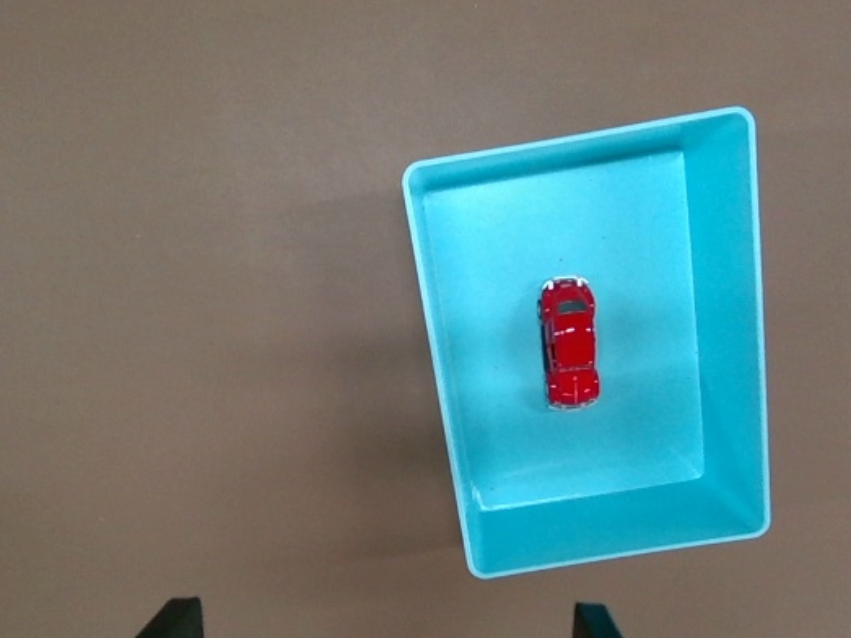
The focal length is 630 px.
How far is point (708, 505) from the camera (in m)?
0.54
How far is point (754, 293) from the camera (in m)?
0.45
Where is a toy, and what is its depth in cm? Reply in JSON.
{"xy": [568, 345], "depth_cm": 51.8}
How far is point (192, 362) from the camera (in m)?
0.56
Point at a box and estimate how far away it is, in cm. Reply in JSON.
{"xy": [619, 526], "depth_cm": 53.2}
